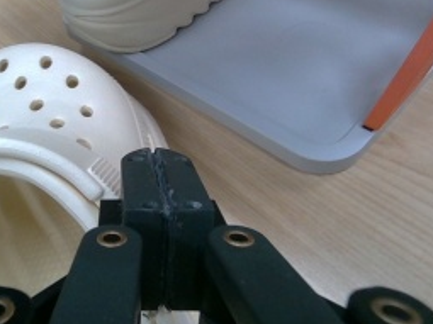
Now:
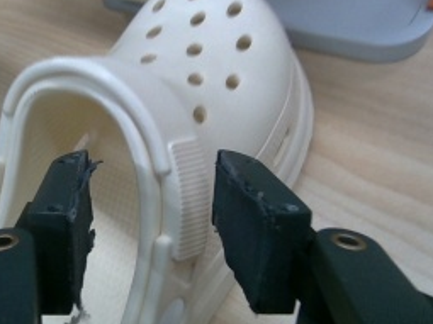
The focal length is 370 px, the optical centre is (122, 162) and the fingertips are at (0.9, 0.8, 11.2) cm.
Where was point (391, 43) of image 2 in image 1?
[317, 157]
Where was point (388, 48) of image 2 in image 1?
[313, 161]
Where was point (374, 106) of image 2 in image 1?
[283, 223]
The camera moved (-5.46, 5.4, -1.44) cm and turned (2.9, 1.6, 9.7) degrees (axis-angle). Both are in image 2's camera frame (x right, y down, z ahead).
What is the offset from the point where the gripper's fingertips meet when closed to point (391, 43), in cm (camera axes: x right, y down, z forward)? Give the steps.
Same point in image 1: (317, 157)
Lens distortion: small
Without the rotation = (317, 157) rotated by (-2.9, -1.6, -9.7) degrees = (302, 144)
Shift in y = 144 - 43 = 101 px
Pixels from centre = 144 - 162 = -18 px
Depth = (focal length * move down - pixels from centre * move ahead) / shift = (370 * 5.4 - (-18) * (-1.44)) / 101 = (1998 - 25.92) / 101 = 1972.08 / 101 = 19.5 cm
Right of the camera: about 14.4 cm
Down from the camera: about -6.4 cm
Offset = (right, down, depth) - fingertips = (14.4, -6.4, 19.5) - (0.9, 0.8, 11.2) = (13.5, -7.2, 8.3) cm
Would closing now pinch that exact spot? no
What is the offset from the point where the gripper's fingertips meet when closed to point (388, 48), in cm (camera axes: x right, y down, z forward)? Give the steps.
Same point in image 1: (313, 161)
Lens distortion: small
Without the rotation = (313, 161) rotated by (-2.9, -1.6, -9.7) degrees = (299, 149)
Shift in y = 149 - 48 = 101 px
Pixels from centre = 149 - 162 = -13 px
Depth = (focal length * move down - pixels from centre * move ahead) / shift = (370 * 5.4 - (-13) * (-1.44)) / 101 = (1998 - 18.72) / 101 = 1979.28 / 101 = 19.6 cm
Right of the camera: about 14.3 cm
Down from the camera: about -6.1 cm
Offset = (right, down, depth) - fingertips = (14.3, -6.1, 19.6) - (0.9, 0.8, 11.2) = (13.4, -6.9, 8.4) cm
Would closing now pinch that exact spot? no
